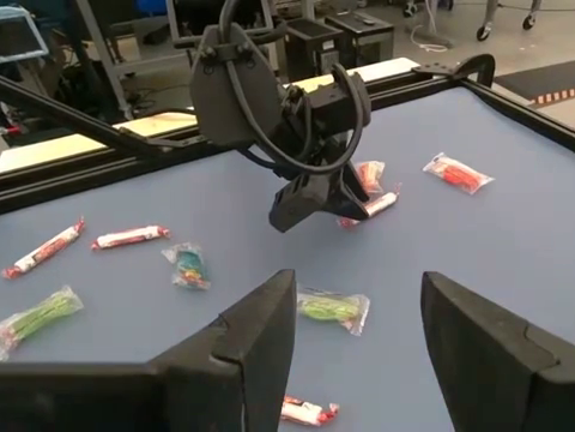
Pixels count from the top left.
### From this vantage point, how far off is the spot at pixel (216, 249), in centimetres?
That's 40.8 centimetres.

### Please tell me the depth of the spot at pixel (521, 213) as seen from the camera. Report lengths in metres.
The spot at pixel (521, 213) sits about 0.389 metres away.

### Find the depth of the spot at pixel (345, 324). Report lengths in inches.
It's 12.5 inches away.

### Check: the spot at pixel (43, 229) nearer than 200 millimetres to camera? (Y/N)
N

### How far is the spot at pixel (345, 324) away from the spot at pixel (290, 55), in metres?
I'd say 2.173 metres.

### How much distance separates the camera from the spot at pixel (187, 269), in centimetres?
37.6 centimetres from the camera.

